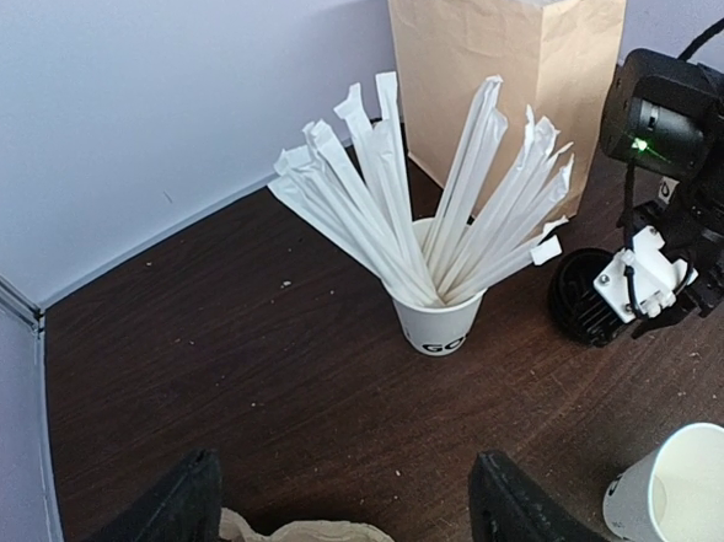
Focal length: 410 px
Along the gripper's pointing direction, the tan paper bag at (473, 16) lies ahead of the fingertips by 0.257 metres.
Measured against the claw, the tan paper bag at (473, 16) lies right.
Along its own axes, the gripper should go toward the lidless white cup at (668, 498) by 0.278 metres right and 0.198 metres down.
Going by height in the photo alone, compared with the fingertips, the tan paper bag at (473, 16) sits higher.
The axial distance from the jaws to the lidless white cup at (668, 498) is 0.071 metres.
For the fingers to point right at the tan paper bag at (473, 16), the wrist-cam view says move up.
